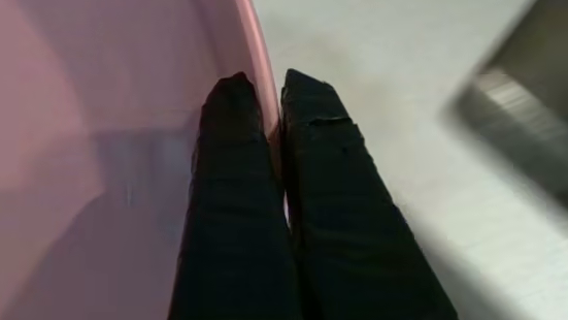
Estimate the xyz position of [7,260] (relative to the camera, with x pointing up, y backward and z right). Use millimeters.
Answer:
(-29, -191, -81)

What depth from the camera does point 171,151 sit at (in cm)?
16.5

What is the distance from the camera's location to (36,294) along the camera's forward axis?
0.190 meters

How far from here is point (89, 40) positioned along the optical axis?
16.8 cm

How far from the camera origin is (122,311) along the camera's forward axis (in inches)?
7.07

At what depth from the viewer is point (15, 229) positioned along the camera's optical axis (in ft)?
0.619

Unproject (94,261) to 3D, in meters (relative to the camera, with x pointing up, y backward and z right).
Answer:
(-0.028, -0.181, -0.052)

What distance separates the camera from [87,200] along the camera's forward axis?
179mm

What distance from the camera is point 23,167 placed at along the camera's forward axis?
0.184 metres

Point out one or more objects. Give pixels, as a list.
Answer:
- pale counter [483, 241]

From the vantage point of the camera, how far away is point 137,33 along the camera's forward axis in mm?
161
